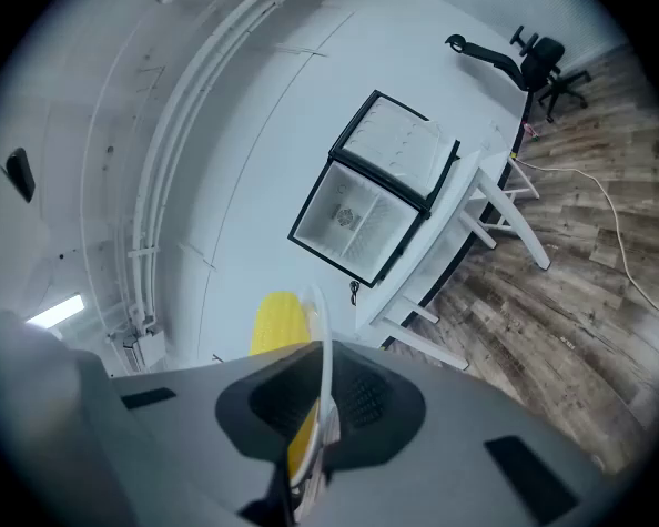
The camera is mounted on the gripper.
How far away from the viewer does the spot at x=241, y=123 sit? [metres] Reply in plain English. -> In camera coordinates, the spot at x=241, y=123 has a depth of 1.193 m.
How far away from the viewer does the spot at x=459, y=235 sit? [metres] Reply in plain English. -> In camera coordinates, the spot at x=459, y=235 has a depth of 1.190 m.
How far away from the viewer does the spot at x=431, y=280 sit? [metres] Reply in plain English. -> In camera coordinates, the spot at x=431, y=280 has a depth of 1.336 m.
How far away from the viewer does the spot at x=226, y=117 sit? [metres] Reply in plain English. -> In camera coordinates, the spot at x=226, y=117 has a depth of 1.179 m.
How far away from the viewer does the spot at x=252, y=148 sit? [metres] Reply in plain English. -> In camera coordinates, the spot at x=252, y=148 has a depth of 1.254 m.
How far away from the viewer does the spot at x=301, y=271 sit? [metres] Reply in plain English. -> In camera coordinates, the spot at x=301, y=271 has a depth of 1.511 m.
